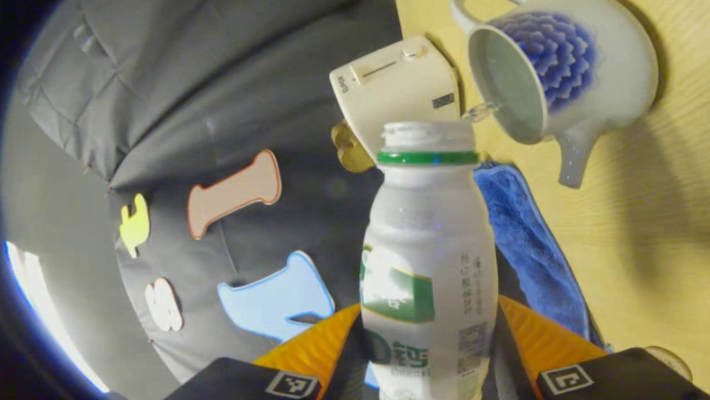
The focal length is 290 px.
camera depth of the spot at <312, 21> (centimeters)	65.3
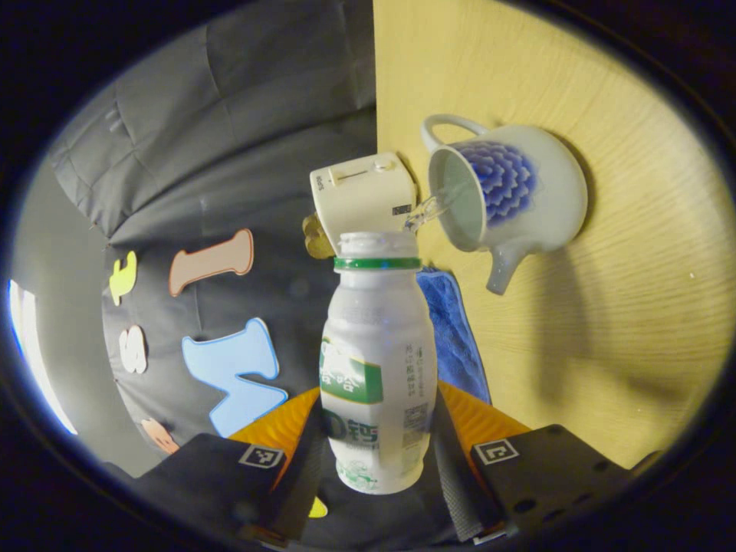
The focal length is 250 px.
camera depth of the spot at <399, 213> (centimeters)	41.5
